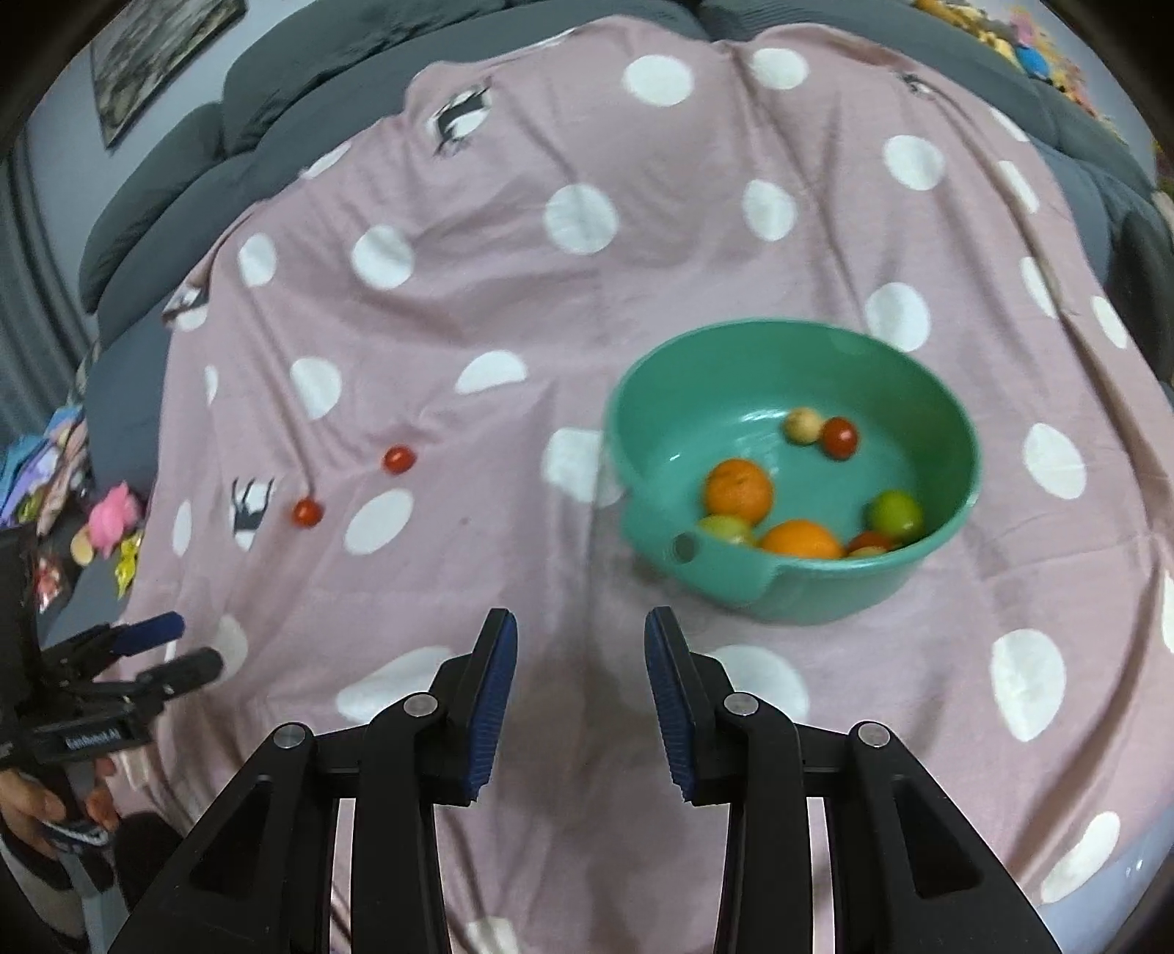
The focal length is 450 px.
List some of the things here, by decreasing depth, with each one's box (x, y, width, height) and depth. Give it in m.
red cherry tomato: [382, 445, 35, 31], 0.388 m
red cherry tomato: [291, 497, 33, 31], 0.368 m
green plastic bowl: [606, 319, 375, 305], 0.298 m
small yellow fruit: [782, 407, 43, 38], 0.282 m
red cherry tomato: [820, 417, 39, 44], 0.266 m
orange fruit: [704, 459, 69, 67], 0.237 m
green lime: [698, 514, 57, 32], 0.214 m
green lime: [867, 489, 58, 56], 0.206 m
orange fruit: [759, 519, 85, 40], 0.200 m

